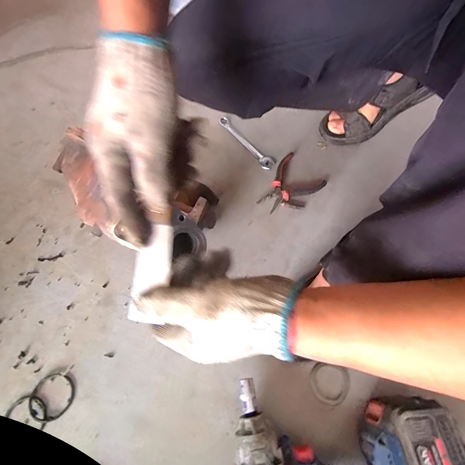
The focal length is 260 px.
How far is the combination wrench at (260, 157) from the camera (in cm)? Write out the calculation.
Edges: (219, 121), (272, 167)
Actual span across the view ≈ 16.4 cm
Span in pixels = √((272 - 219)² + (167 - 121)²) = 70 px
Depth = focal length × actual span / span in pixels = 260 × 16.4 / 70 = 60.9 cm
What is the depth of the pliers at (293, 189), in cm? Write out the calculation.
Edges: (256, 203), (327, 180)
Actual span across the view ≈ 15.4 cm
Span in pixels = √((327 - 256)² + (203 - 180)²) = 75 px
Depth = focal length × actual span / span in pixels = 260 × 15.4 / 75 = 53.4 cm
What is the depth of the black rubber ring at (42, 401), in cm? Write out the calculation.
Edges: (52, 372), (52, 421)
Actual span across the view ≈ 7.3 cm
Span in pixels = 421 - 372 = 49 px
Depth = focal length × actual span / span in pixels = 260 × 7.3 / 49 = 38.7 cm
